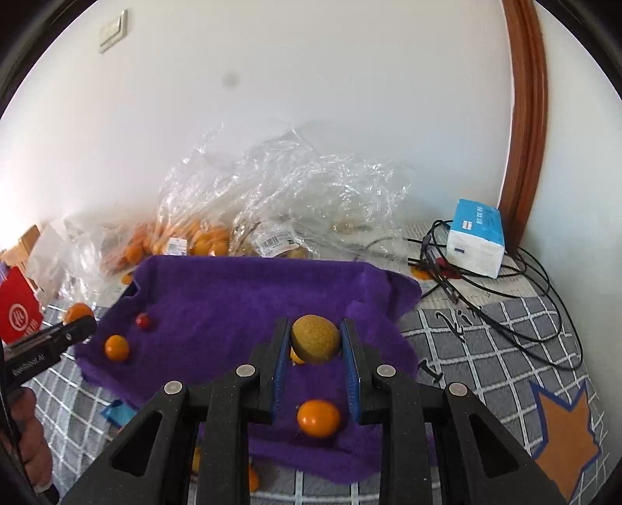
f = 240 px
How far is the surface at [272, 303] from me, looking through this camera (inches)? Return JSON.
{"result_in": 10.8}
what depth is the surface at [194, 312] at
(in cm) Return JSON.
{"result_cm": 26.8}
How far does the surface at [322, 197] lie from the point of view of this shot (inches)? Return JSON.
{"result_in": 13.3}
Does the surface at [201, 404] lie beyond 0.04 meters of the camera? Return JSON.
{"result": true}
